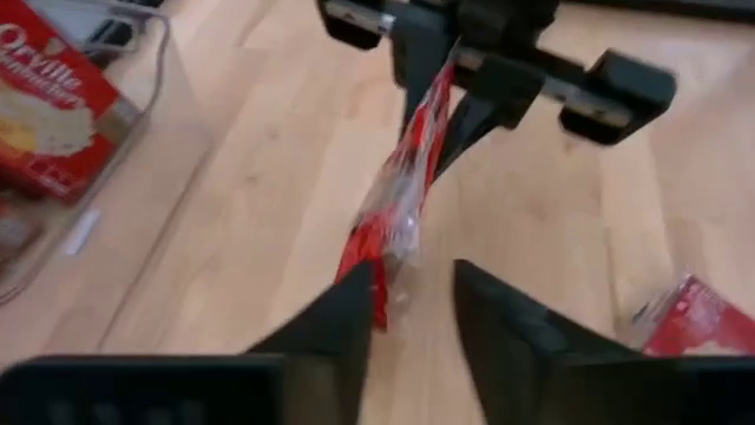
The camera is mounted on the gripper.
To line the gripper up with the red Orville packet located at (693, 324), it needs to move 19.1cm right.
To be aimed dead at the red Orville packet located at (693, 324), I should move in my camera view down.
